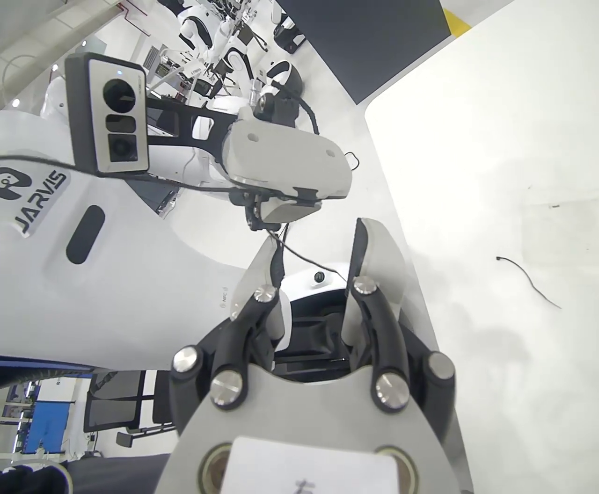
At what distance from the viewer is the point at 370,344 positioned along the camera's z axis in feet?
0.224

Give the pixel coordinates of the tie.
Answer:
(309, 259)

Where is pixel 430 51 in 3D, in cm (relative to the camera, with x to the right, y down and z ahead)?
(79.0, -121.7, 139.9)

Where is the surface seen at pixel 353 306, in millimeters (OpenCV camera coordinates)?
(17, 25, 83)

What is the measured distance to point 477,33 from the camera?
466 millimetres

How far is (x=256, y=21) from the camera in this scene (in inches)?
148.49

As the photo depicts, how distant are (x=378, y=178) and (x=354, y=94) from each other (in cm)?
72.7

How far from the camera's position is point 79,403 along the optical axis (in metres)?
3.434

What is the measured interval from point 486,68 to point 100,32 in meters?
7.198

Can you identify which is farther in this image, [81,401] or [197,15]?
[81,401]

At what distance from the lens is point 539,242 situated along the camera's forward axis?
0.953ft

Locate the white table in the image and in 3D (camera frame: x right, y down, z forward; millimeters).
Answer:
(491,140), at (315, -167, 376)

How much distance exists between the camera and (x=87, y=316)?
0.689ft

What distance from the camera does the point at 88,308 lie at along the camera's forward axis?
0.210 meters

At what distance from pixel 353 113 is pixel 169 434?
3.134 metres

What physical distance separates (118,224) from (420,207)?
468 mm

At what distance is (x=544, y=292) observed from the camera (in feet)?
0.887

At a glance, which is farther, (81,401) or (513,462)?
(81,401)

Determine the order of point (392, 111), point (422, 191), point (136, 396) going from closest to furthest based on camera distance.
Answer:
point (422, 191) → point (392, 111) → point (136, 396)
